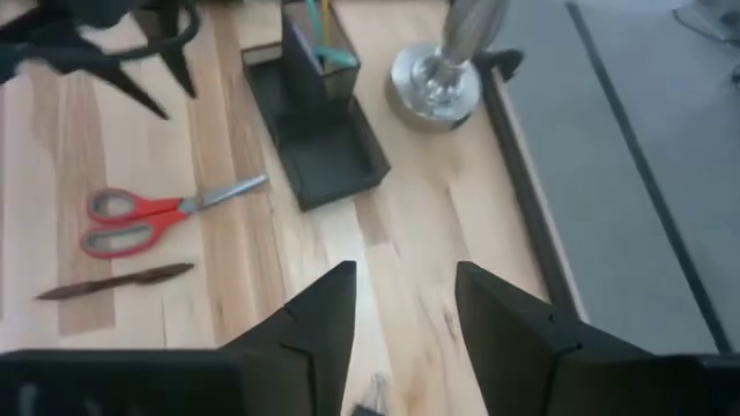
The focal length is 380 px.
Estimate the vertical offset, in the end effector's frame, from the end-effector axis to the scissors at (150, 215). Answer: Shift 8.8 centimetres down.
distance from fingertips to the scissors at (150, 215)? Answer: I'd put it at 38.0 centimetres.
